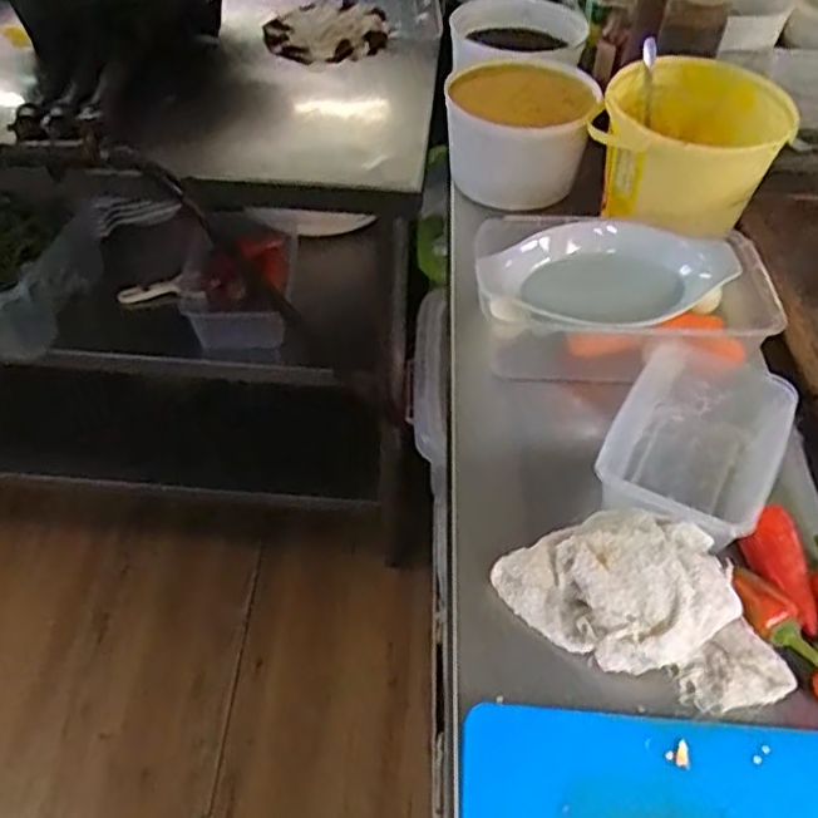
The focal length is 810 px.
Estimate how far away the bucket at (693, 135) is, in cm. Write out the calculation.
Endpoints: (588, 128), (799, 128)
Real span ≈ 22.1 cm
Span in the image = 799 - 588 = 211 px
Depth = focal length · real span / span in the image = 810 · 22.1 / 211 = 84.8 cm
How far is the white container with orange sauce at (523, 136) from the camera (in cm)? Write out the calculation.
Endpoints: (445, 100), (601, 100)
Real span ≈ 18.3 cm
Span in the image = 601 - 445 = 156 px
Depth = focal length · real span / span in the image = 810 · 18.3 / 156 = 95.0 cm
